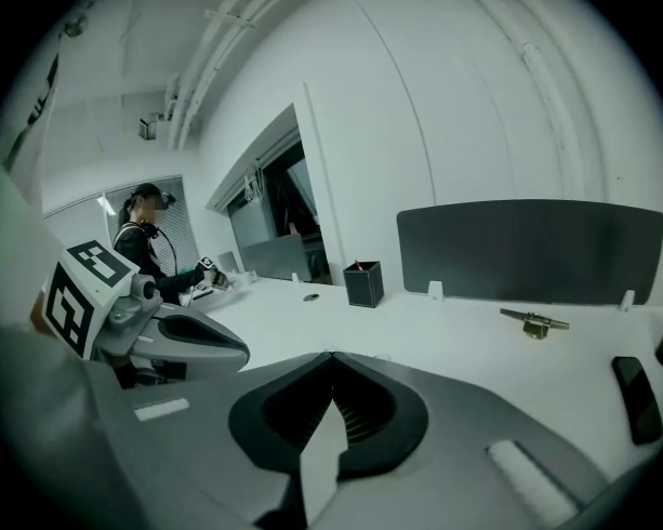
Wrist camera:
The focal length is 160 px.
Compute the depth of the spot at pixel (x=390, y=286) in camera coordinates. It's about 75.2 centimetres away.
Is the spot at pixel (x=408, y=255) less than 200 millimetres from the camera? Nope.
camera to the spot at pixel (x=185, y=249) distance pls Somewhere near 179.2 centimetres.
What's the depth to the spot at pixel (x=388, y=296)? Somewhere near 48.5 centimetres.
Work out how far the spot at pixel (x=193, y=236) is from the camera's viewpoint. Approximately 186.2 centimetres.
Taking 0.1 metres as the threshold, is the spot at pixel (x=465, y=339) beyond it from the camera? Yep.
